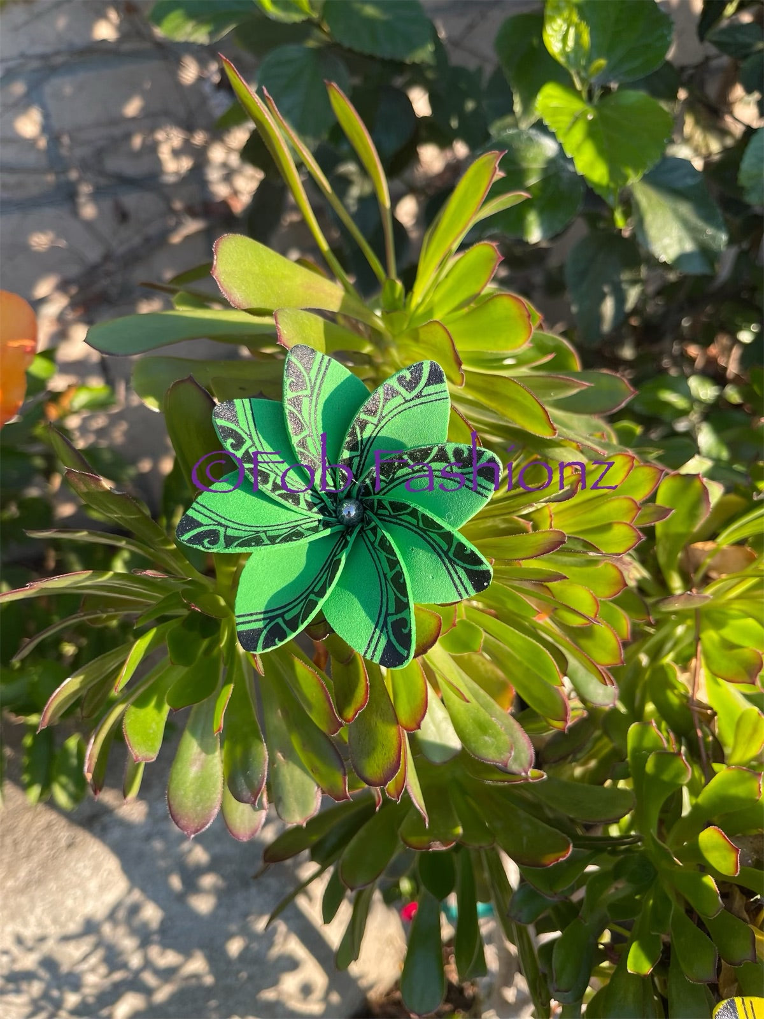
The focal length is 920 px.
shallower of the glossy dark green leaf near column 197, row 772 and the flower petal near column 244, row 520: The flower petal.
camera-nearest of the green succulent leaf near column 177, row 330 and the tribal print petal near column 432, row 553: The tribal print petal.
